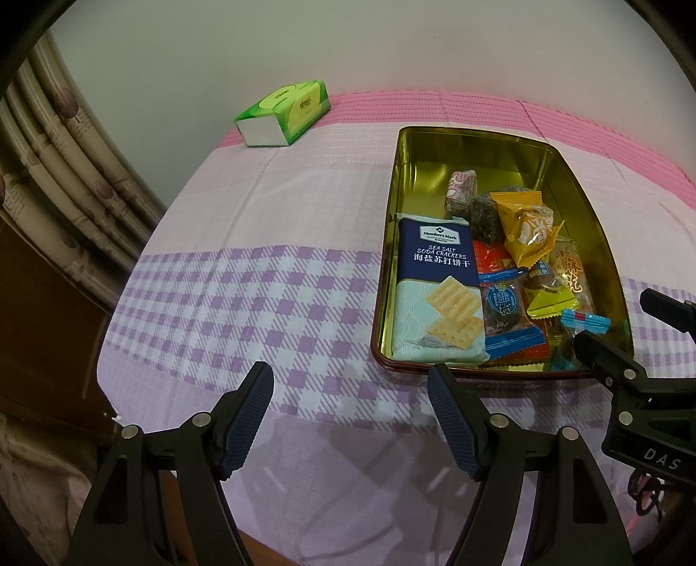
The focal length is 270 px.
Input: point (369, 257) or point (279, 221) nearer to camera
Output: point (369, 257)
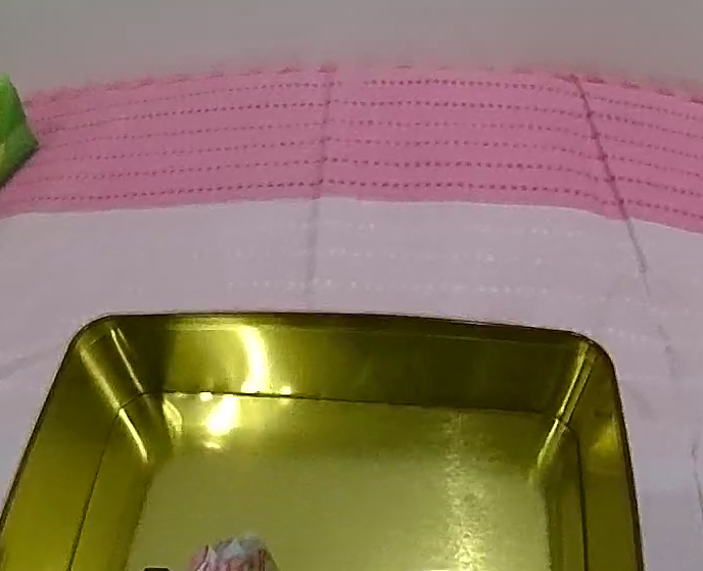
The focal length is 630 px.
Input: point (39, 358) or the open gold tin located at (363, 343) nearer to camera
Output: the open gold tin located at (363, 343)
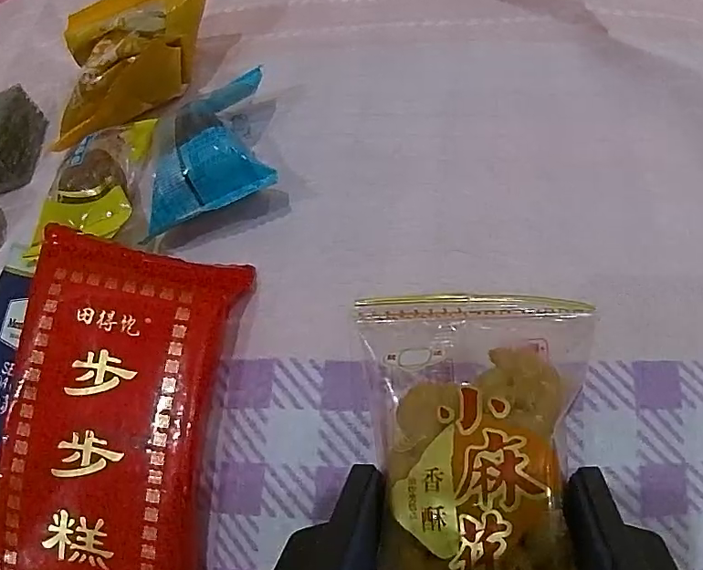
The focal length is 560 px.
Input: the bedspread located at (661, 159) or point (186, 68) nearer to camera
Output: the bedspread located at (661, 159)
